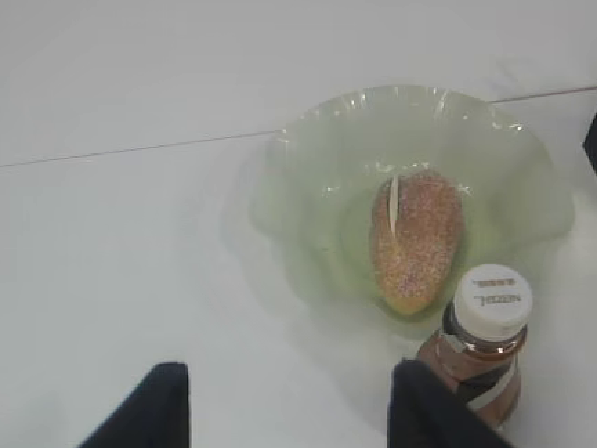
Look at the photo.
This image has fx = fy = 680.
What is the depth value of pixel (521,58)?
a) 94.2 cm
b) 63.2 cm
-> b
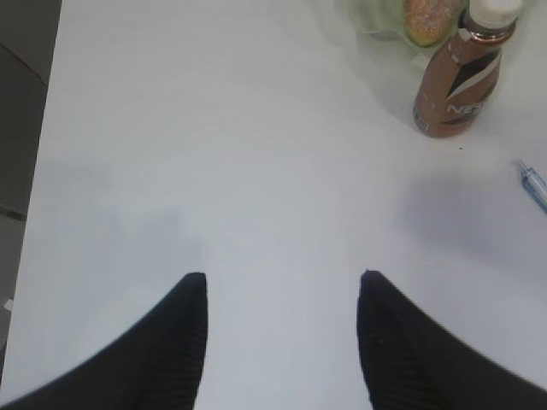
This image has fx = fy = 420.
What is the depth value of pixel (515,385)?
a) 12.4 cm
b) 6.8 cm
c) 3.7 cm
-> b
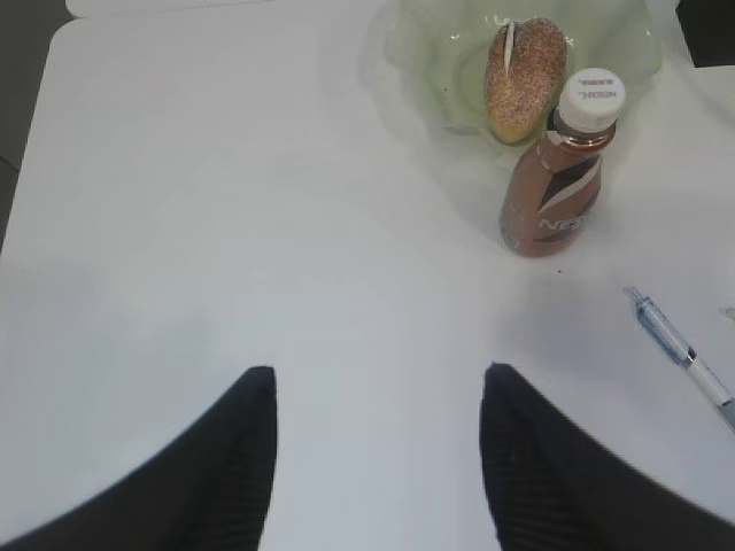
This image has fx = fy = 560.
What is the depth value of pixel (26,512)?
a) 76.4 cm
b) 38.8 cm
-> b
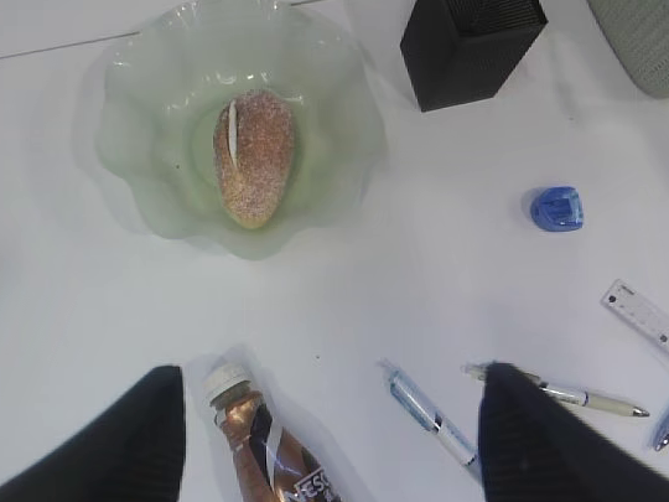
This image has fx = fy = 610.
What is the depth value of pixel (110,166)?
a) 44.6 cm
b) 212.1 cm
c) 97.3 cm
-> a
